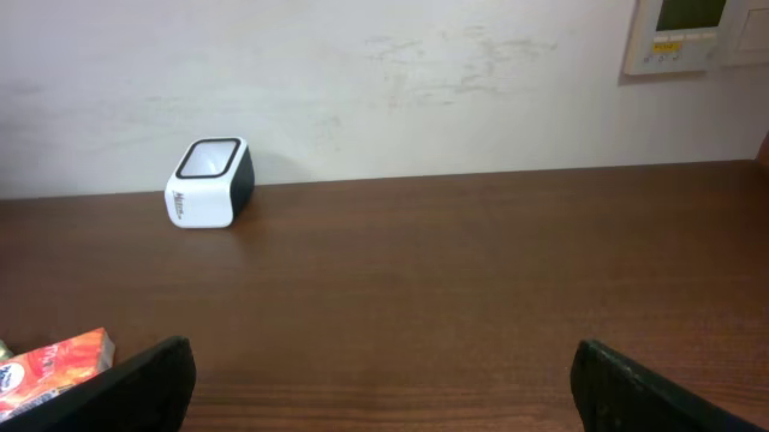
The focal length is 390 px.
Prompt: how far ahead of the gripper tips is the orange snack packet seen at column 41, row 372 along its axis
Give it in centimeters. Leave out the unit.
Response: 13.6

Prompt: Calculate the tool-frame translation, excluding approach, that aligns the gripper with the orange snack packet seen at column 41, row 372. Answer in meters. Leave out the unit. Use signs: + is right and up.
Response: -0.250, -0.152

